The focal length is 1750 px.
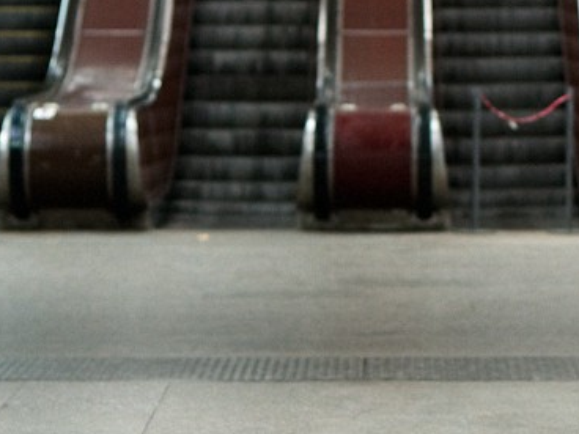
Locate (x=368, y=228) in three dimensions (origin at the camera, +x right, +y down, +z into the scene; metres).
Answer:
(0.58, 0.09, 12.81)

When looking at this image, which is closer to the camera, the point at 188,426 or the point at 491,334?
the point at 188,426

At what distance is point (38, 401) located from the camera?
6974mm

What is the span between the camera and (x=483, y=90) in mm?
14881

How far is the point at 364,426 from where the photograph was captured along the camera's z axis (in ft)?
21.3

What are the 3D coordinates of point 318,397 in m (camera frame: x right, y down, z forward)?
(0.12, 0.72, 7.02)

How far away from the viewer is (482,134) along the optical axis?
571 inches

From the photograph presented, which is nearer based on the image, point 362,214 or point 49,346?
point 49,346

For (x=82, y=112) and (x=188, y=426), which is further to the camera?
(x=82, y=112)

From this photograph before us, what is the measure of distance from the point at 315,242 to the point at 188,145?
2.77 metres

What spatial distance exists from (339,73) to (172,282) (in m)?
4.25

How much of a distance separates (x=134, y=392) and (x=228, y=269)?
3.58 metres

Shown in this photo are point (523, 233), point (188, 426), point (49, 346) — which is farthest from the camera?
point (523, 233)

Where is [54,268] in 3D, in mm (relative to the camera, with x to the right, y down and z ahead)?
(-1447, 313, 10849)

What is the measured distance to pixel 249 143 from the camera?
1443 cm

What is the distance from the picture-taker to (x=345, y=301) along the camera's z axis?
9492mm

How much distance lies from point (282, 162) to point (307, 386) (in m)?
7.12

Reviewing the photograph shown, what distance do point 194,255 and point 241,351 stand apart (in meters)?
3.37

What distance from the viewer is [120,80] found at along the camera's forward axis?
13813 mm

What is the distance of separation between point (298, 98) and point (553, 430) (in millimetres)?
8646

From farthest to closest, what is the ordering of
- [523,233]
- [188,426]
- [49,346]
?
[523,233], [49,346], [188,426]

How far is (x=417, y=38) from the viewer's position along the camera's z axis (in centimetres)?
1422

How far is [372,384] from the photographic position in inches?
286
